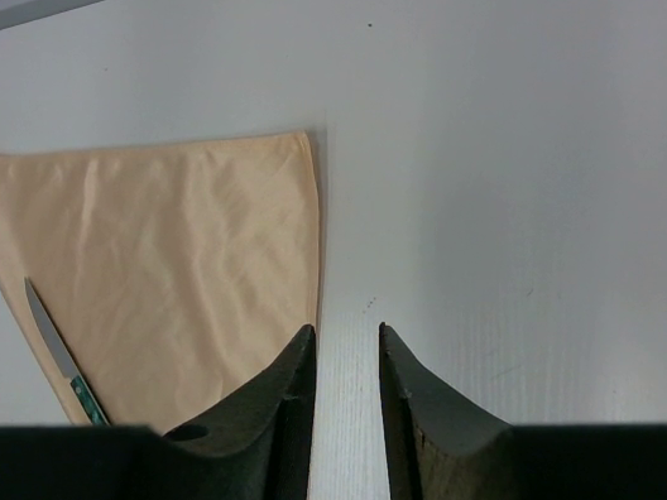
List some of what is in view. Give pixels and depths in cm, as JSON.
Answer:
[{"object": "napkin", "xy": [166, 255], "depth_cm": 42.4}, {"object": "knife", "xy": [58, 352], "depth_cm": 46.7}]

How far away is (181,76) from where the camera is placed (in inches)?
17.05

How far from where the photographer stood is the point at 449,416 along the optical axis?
0.260 ft

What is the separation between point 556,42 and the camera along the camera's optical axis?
30.6cm

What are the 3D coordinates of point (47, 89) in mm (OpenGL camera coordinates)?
(-287, 161, -506)

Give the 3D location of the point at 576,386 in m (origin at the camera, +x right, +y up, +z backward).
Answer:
(0.145, -0.082, -0.285)

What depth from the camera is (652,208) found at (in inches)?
10.89

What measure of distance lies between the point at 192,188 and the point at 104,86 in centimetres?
15.1

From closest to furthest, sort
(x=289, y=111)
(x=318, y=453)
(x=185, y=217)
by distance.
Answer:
(x=318, y=453), (x=289, y=111), (x=185, y=217)

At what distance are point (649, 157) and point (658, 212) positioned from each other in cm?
3.3

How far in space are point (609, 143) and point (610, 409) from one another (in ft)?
0.517

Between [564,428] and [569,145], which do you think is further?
[569,145]

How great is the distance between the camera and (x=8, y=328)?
0.503 metres

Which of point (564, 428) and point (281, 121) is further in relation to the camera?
point (281, 121)

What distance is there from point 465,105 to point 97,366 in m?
0.381

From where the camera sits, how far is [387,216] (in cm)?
34.4

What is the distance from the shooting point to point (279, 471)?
8.1cm

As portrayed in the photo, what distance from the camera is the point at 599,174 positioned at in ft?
0.951
